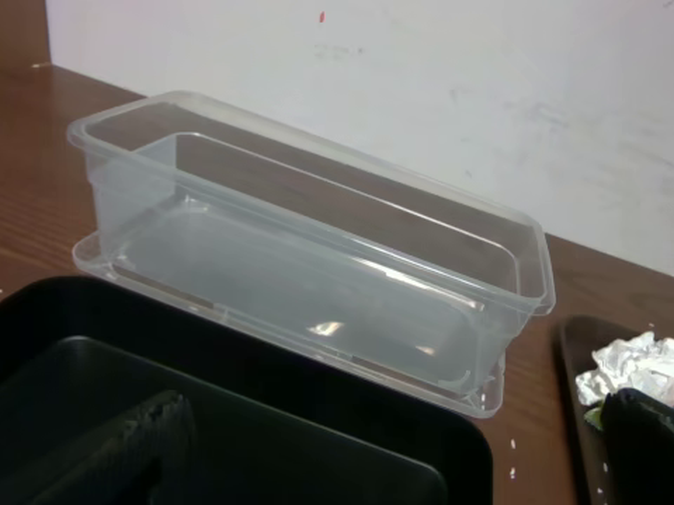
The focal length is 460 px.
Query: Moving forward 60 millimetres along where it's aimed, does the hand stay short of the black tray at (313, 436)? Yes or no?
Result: Yes.
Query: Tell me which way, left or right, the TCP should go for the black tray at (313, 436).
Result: left
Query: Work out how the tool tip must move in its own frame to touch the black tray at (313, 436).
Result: Left by 48 millimetres, down by 144 millimetres, forward by 123 millimetres.
